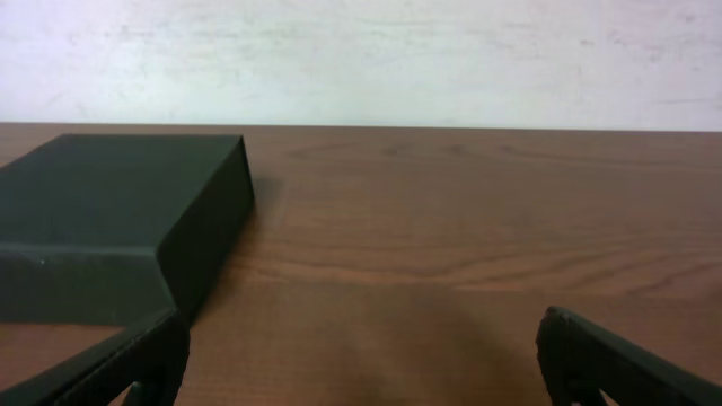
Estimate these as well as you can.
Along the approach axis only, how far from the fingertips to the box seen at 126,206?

17.2cm

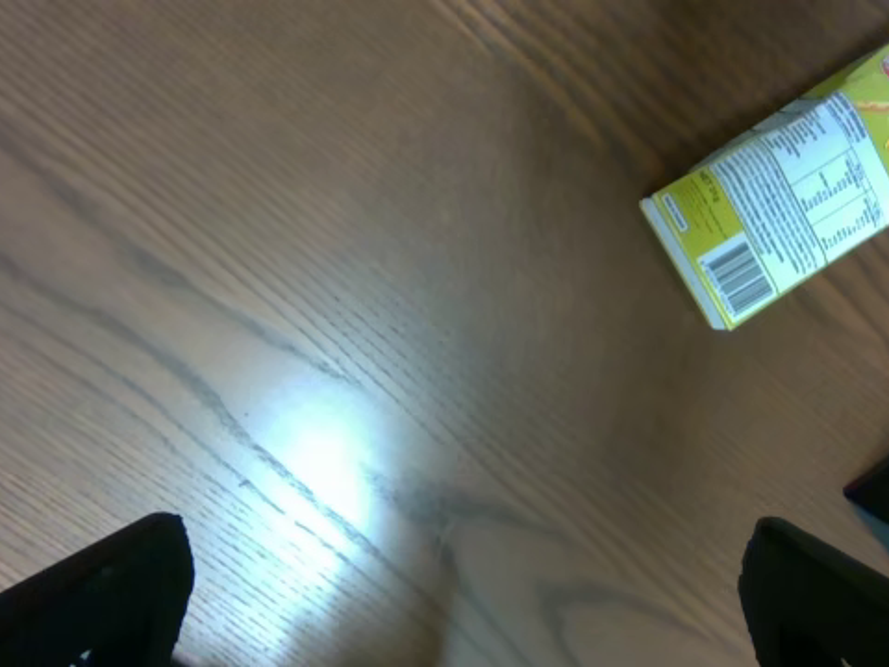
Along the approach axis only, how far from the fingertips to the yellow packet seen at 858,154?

22.5cm

